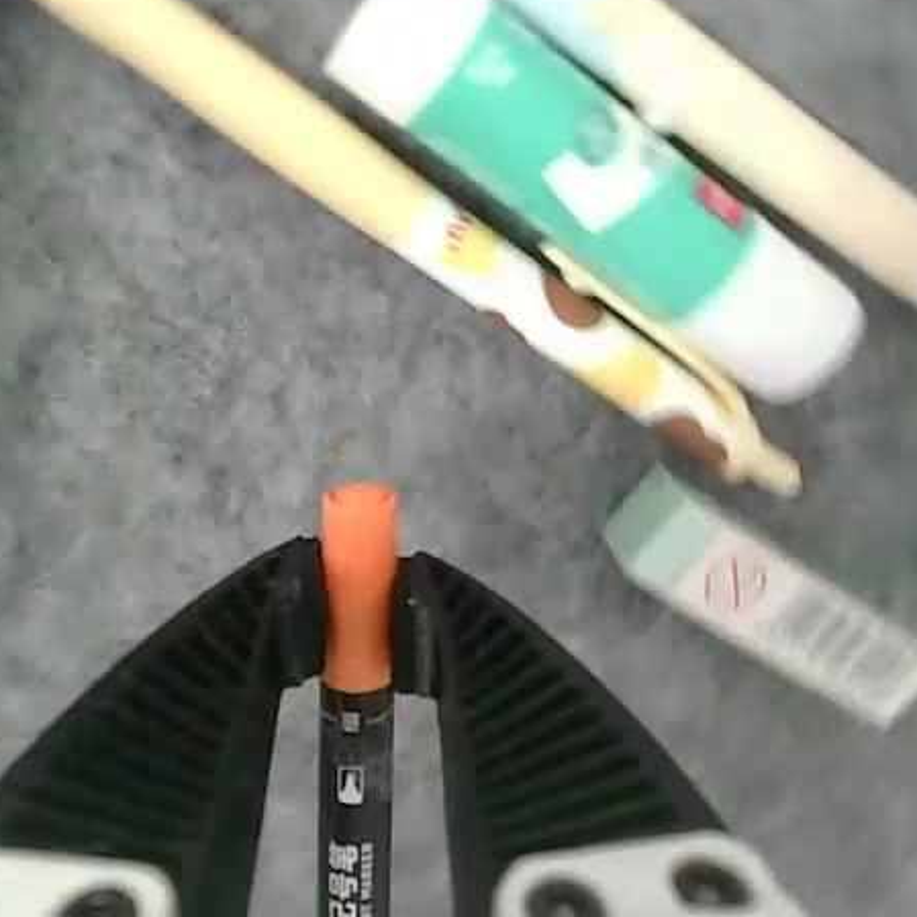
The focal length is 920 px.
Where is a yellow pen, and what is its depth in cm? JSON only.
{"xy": [268, 131], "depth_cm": 12.6}
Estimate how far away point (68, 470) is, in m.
0.149
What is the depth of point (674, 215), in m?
0.126
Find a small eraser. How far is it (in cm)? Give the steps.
Pixel: (768, 601)
Edge pixels: (621, 506), (912, 701)
Span in the image = √((912 - 621)² + (701 - 506)²) = 350 px
Physical span ≈ 6.1 cm
Distance = focal length · physical span / span in the image = 920 · 6.1 / 350 = 16.0 cm
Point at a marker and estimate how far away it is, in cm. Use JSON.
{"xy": [358, 550], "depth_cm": 11.7}
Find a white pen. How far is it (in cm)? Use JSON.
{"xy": [779, 152], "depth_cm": 13.6}
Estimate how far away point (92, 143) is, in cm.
13.3
